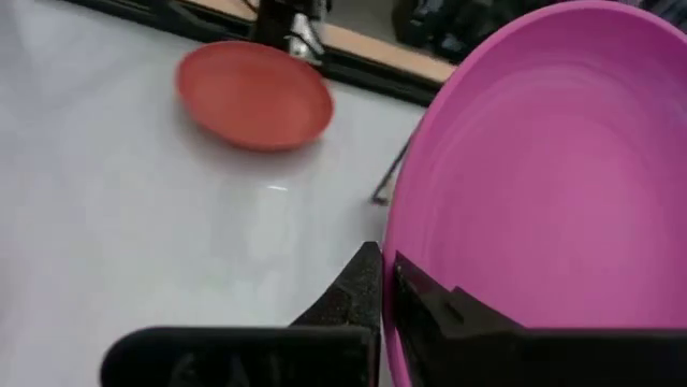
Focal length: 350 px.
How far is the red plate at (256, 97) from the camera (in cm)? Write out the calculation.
Actual span: about 18.7 cm
Edge pixels: (181, 61), (323, 129)
Span in pixels = sqrt((323 - 181)^2 + (129 - 61)^2) = 157 px
Distance from the camera = focal length * actual span / span in pixels = 350 * 18.7 / 157 = 41.7 cm
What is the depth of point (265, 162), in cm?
40.5
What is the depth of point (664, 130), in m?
0.157
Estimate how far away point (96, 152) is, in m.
0.341
